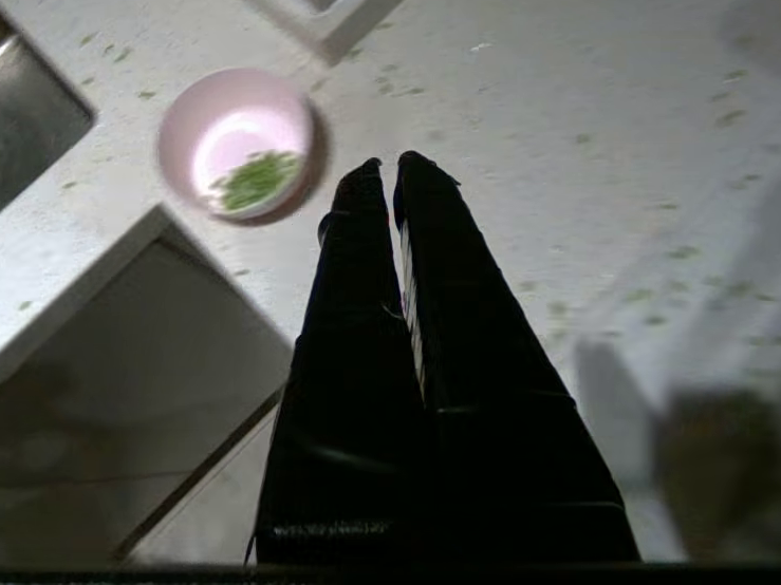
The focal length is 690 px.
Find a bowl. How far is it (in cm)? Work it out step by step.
Location: (233, 146)
Opposite edges: (215, 213), (254, 68)
Apparent size = √((254 - 215)² + (213 - 68)²) = 150 px
True size ≈ 11.5 cm
Depth = focal length × true size / apparent size = 690 × 11.5 / 150 = 52.9 cm
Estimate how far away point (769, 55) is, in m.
0.492
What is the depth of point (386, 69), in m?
0.548
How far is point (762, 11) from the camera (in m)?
0.505
